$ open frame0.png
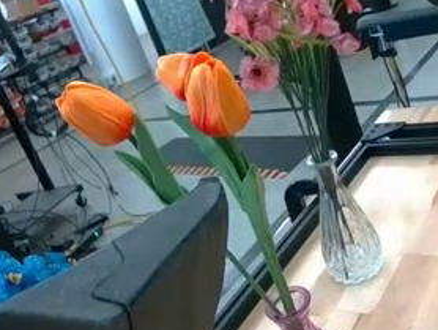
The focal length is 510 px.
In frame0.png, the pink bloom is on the right.
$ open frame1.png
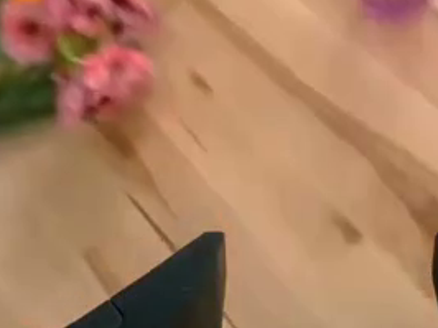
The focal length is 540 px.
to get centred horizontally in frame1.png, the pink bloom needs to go right.
